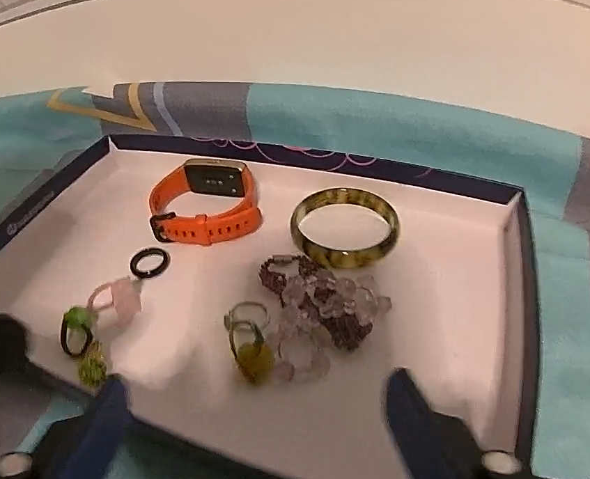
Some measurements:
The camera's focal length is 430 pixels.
1. What's the depth of pixel (190,447) in this frame? (in mm)
The distance from the camera to pixel (190,447) is 129 millimeters.
2. depth from camera for pixel (497,252)
(in mm)
The range from the camera to pixel (497,252) is 225 millimeters.
3. In this picture, how far from the camera is pixel (508,51)? (in mm)
From the viewpoint of this photo, pixel (508,51) is 247 millimeters away.
4. Estimate depth: pixel (129,477). (in mm)
The distance from the camera to pixel (129,477) is 141 millimeters.
5. the camera and pixel (334,205) more than 650 millimeters apart?
nope
6. nearer the camera? pixel (349,166) or pixel (526,365)
Of pixel (349,166) and pixel (526,365), nearest the camera position is pixel (526,365).
7. If you measured straight from pixel (190,447) to pixel (526,365) with a ruler, what would you get? (in mm)
The vector from pixel (190,447) to pixel (526,365) has a length of 132 millimeters.
